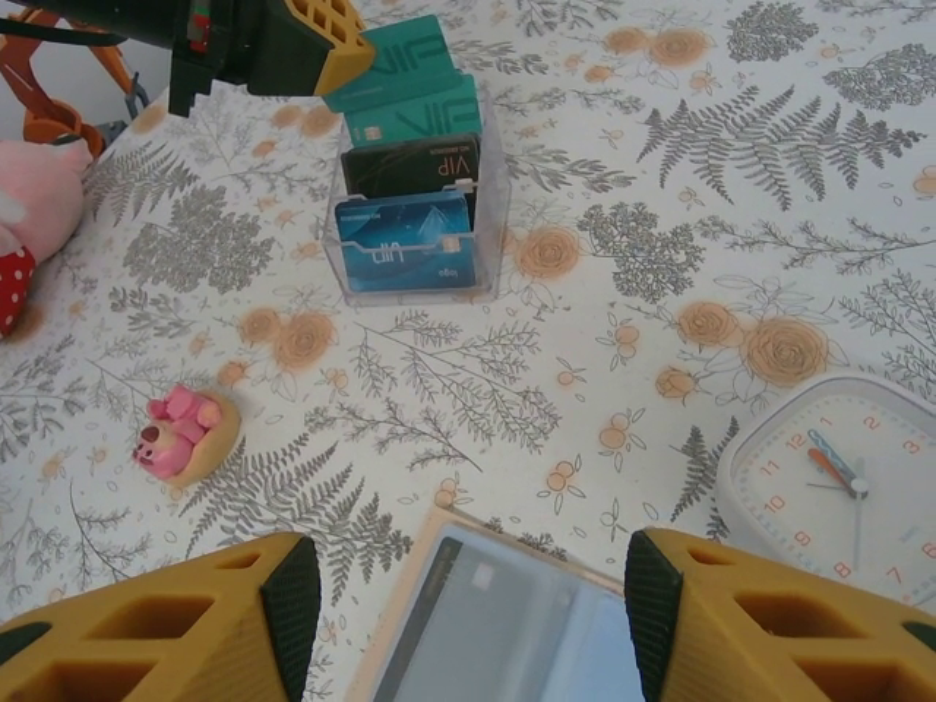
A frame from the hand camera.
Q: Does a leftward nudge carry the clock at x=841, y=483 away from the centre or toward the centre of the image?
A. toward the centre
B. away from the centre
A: A
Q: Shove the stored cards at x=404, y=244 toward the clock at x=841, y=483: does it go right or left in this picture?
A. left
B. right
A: B
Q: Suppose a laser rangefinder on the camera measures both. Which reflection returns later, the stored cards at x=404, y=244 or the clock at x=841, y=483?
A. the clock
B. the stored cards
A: B
